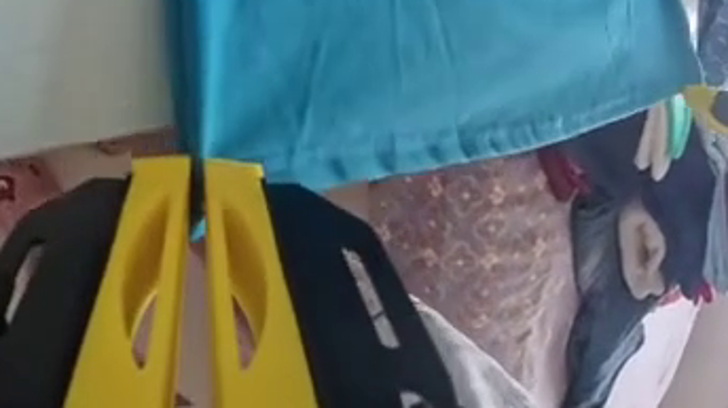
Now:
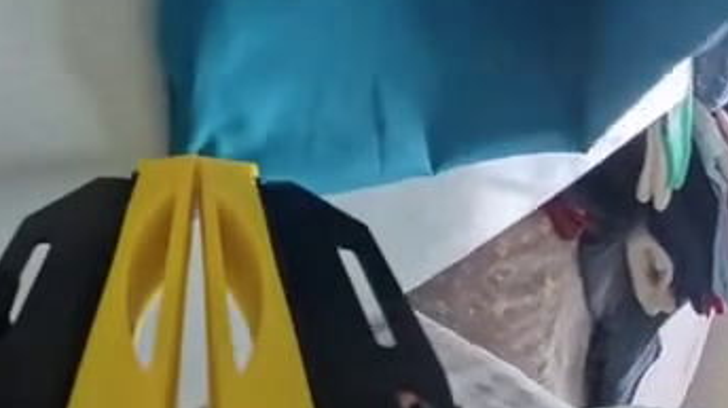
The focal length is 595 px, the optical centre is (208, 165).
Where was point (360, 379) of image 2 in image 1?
on the gripper
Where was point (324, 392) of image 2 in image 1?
on the gripper
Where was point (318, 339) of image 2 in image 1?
on the gripper
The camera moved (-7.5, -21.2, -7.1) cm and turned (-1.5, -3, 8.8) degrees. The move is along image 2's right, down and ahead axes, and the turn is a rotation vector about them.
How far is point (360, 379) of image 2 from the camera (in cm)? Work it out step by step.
Same point in image 1: it moves with the camera, so can't triangulate
Depth ≈ 7.7 cm
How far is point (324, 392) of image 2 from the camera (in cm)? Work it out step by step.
Same point in image 1: it moves with the camera, so can't triangulate
Depth ≈ 7.5 cm
